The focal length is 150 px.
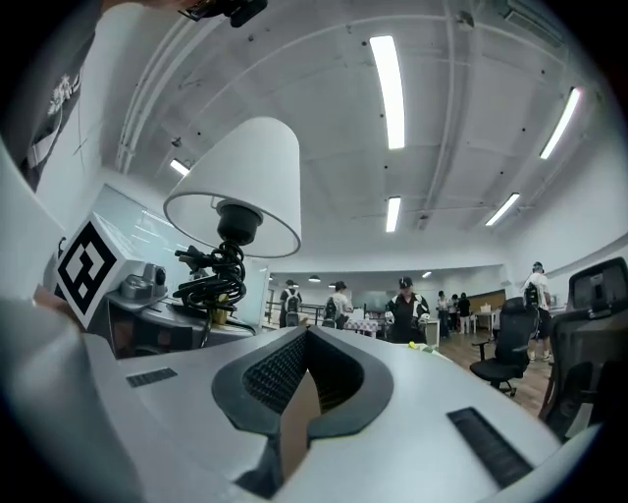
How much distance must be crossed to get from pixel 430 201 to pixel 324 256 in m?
3.296

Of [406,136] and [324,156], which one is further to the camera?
[324,156]

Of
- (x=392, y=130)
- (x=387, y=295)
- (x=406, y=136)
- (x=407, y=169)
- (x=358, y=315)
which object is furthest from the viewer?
(x=387, y=295)

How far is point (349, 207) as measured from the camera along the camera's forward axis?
367.7 cm

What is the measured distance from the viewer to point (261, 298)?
4786 mm

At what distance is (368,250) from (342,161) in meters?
2.641

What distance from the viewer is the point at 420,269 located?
358.8 cm

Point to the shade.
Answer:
(245, 178)

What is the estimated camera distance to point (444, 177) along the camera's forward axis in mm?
2137

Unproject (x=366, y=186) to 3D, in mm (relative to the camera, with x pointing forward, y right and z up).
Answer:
(2951, 1149, 1412)

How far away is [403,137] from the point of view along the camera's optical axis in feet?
4.040

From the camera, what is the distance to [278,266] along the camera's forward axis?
5.238m

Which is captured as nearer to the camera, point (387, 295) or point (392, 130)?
point (392, 130)

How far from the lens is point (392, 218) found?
2.649 meters

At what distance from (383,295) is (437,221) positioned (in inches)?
113.72

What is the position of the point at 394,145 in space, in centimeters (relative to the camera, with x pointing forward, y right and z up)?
(136.1, 93.4, 120.9)

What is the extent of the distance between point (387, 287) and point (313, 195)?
3.830 metres

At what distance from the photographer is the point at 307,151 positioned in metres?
2.378
